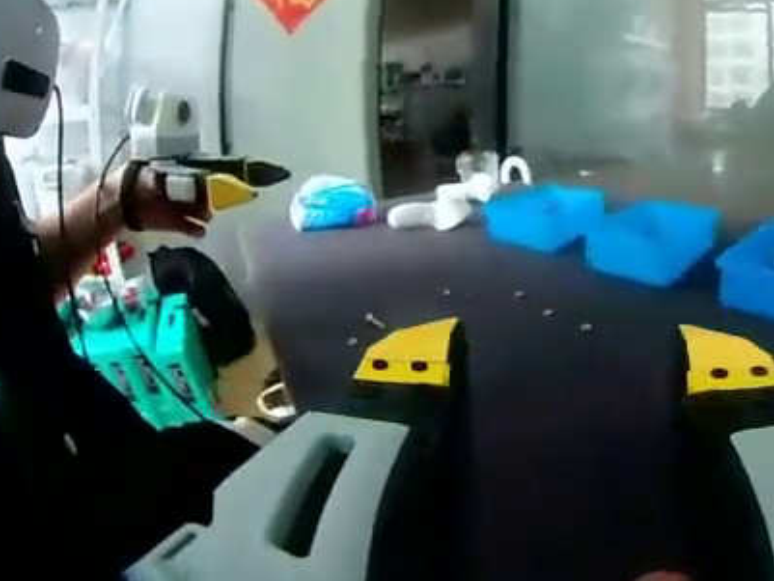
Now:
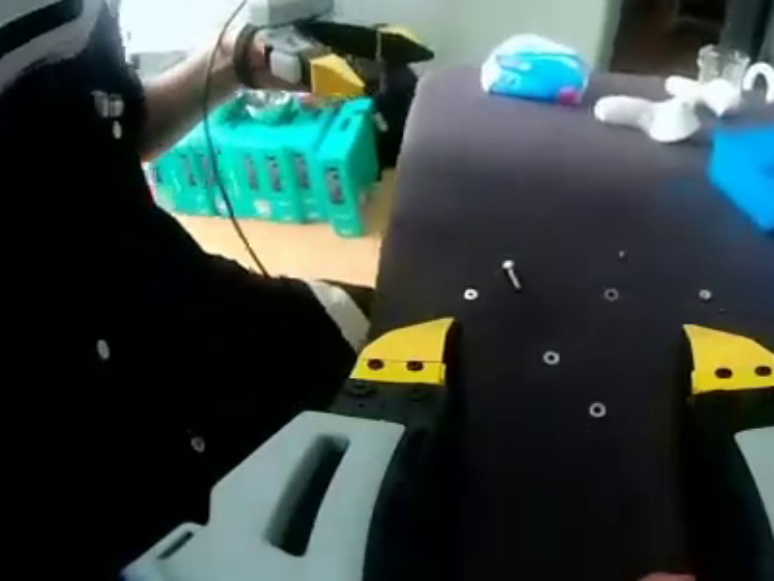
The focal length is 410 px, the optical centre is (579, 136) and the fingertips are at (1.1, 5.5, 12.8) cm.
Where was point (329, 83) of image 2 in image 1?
[223, 195]
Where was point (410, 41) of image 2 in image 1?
[271, 165]
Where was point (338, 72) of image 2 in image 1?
[232, 183]
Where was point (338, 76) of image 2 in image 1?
[232, 186]
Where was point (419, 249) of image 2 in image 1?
[306, 341]
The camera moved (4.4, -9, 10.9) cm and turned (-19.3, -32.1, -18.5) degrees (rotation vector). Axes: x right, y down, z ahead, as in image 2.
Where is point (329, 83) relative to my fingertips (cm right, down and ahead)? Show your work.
In image 1: (223, 195)
Lens distortion: too large to triangulate
Estimated depth: about 23.8 cm
Right of the camera: about -17.0 cm
Down from the camera: about -3.6 cm
From the fingertips = (right, down, depth) - fingertips = (-17.0, -3.6, 23.8) - (1.1, 5.5, 12.8) = (-18.1, -9.1, 11.0) cm
Between the fingers? no
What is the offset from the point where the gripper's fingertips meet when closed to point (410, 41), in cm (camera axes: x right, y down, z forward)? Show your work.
In image 1: (271, 165)
Lens distortion: too large to triangulate
Estimated depth: about 30.3 cm
Right of the camera: about -13.6 cm
Down from the camera: about -7.7 cm
From the fingertips = (right, down, depth) - fingertips = (-13.6, -7.7, 30.3) - (1.1, 5.5, 12.8) = (-14.7, -13.2, 17.5) cm
Between the fingers? no
